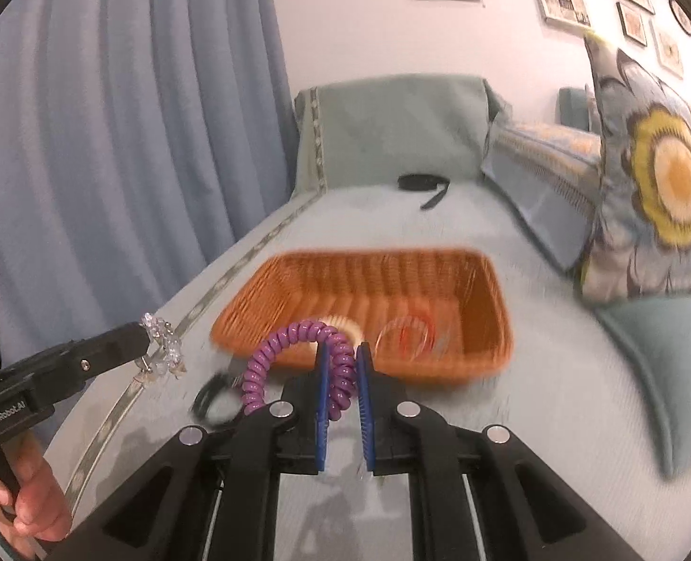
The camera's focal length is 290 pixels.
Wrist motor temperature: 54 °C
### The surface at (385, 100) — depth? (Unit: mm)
Depth: 964 mm.

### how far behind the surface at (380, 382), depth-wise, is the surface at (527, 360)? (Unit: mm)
It's 167 mm deeper.

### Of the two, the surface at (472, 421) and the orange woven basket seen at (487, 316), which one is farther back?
The orange woven basket seen at (487, 316) lies farther out.

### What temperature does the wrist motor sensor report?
The wrist motor sensor reports 54 °C.

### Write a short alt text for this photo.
A robot gripper holds a purple coiled hair tie in front of an orange woven basket on a light-coloured couch or bed.

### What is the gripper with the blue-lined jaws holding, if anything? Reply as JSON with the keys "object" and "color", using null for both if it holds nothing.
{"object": "coiled hair tie", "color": "purple"}

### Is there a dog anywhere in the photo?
No, there isn't.

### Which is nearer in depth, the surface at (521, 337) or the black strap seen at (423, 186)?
The surface at (521, 337) sits closer.

